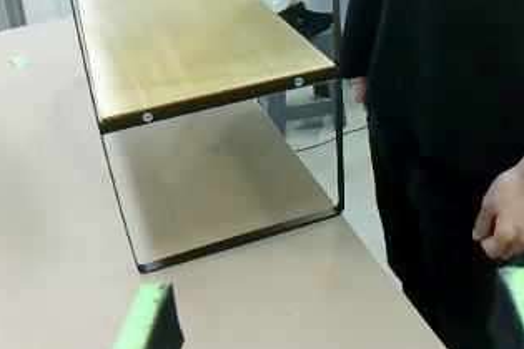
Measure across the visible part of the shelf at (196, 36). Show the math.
Real span ≈ 19.8 cm
Edge pixels: (89, 61), (280, 18)
Span in the image = sqrt((280 - 89)^2 + (61 - 18)^2) = 196 px
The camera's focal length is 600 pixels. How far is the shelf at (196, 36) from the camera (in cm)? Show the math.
Distance = focal length * real span / span in the image = 600 * 19.8 / 196 = 60.6 cm
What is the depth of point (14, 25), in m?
2.54
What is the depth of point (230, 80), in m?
0.49
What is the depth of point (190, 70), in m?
0.51
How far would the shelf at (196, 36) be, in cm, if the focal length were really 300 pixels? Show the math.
Distance = focal length * real span / span in the image = 300 * 19.8 / 196 = 30.3 cm
